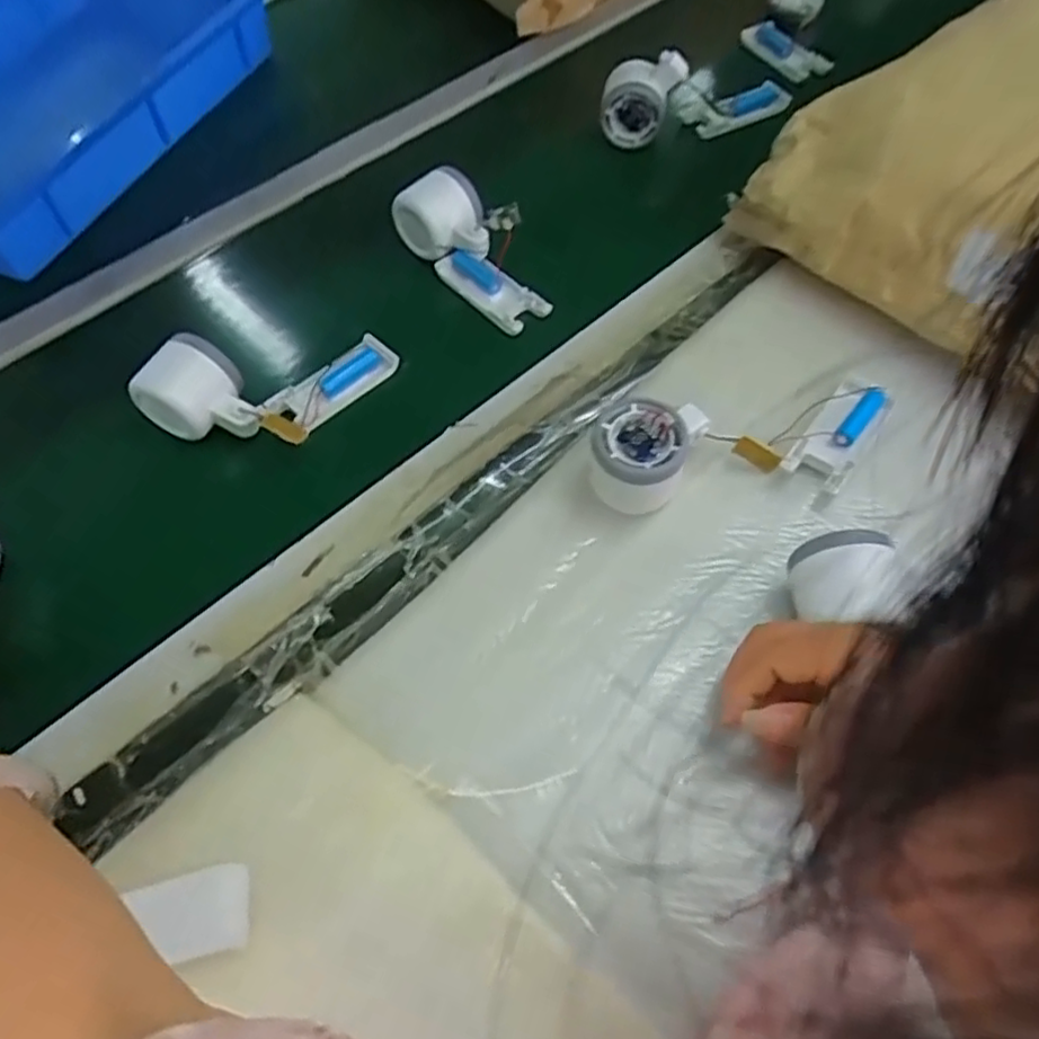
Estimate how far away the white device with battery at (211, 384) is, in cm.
53.0
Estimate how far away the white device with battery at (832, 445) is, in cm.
47.7
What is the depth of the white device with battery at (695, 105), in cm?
70.9
